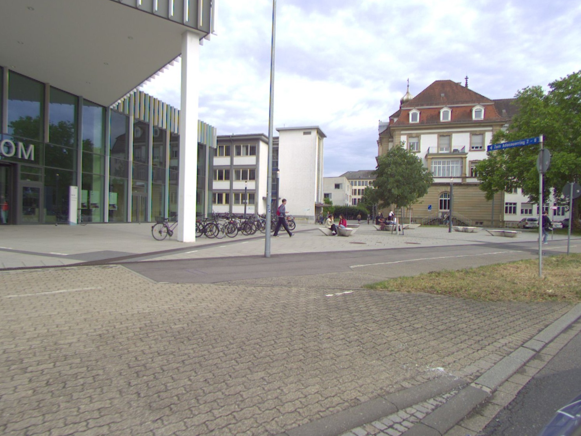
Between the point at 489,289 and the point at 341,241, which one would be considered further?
the point at 341,241

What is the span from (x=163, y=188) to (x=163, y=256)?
80.3 ft

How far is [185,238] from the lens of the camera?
49.9 feet

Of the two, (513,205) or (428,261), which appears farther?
(513,205)

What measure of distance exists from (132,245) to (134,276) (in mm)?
5914

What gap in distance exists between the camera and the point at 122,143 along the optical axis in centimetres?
2785

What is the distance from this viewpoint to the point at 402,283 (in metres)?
8.06

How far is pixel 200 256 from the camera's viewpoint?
424 inches

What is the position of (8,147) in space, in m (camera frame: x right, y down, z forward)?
(-14.79, -3.53, 19.28)

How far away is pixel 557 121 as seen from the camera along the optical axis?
39.2 m

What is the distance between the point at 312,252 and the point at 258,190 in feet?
131

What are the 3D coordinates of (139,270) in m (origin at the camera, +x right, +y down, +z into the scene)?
(-3.21, 1.07, 8.06)

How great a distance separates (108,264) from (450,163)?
5755cm

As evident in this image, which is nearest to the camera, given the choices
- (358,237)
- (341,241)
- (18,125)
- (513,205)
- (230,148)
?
(341,241)

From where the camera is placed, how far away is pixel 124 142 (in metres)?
28.4

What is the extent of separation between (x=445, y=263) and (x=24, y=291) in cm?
1076

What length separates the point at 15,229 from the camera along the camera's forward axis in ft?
55.0

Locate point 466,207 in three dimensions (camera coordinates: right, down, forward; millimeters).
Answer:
(24588, -1409, 57551)

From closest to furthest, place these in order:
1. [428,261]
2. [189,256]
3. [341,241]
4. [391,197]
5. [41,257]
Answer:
[41,257]
[189,256]
[428,261]
[341,241]
[391,197]

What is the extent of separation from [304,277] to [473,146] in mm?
59677

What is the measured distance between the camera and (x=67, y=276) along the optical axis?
7030 millimetres

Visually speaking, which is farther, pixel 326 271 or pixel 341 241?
pixel 341 241

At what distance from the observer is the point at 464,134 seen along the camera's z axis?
6077 centimetres
